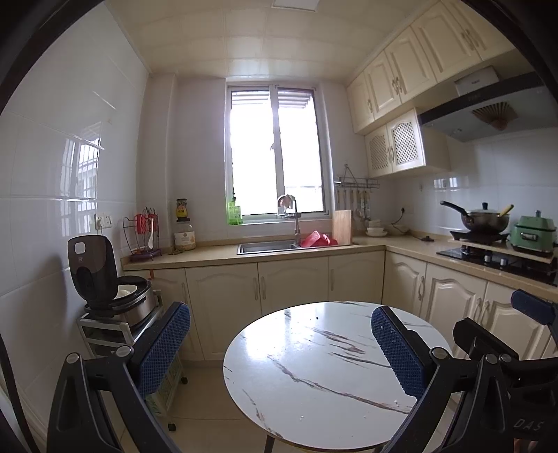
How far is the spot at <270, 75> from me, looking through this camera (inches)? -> Roughly 62.5 in from the viewpoint.
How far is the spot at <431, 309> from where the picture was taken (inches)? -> That's 36.3 in.
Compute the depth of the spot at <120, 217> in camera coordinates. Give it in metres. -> The depth is 1.138 m.
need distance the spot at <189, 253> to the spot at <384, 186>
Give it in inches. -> Roughly 69.3 in.
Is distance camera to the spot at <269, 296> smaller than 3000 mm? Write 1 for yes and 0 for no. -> 1
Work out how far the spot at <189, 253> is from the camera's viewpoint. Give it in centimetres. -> The depth is 142.2 cm.
